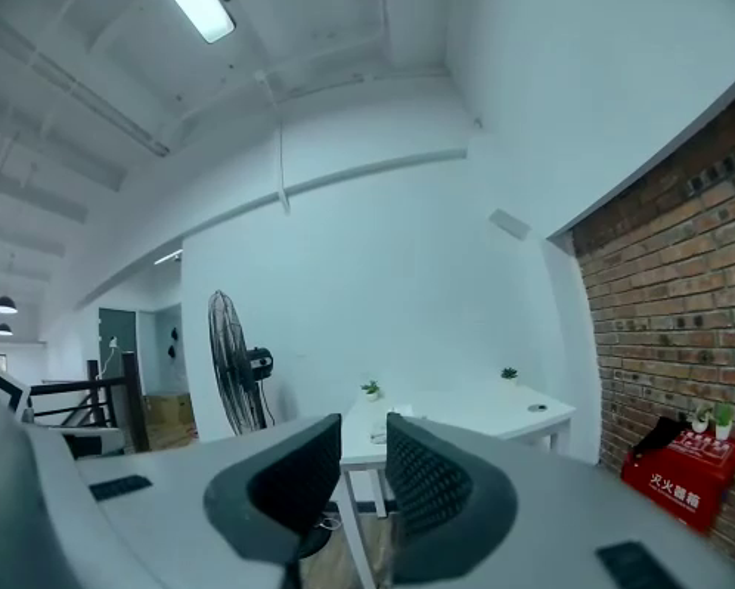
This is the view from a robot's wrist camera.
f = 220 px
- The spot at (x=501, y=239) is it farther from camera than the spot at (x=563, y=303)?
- yes
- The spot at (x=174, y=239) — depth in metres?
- 1.50 m
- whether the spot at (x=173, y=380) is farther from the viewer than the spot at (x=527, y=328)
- yes
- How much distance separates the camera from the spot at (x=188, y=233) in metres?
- 1.49 m
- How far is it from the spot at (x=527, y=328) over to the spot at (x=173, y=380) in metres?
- 5.15 m
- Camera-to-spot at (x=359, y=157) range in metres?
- 1.30 m
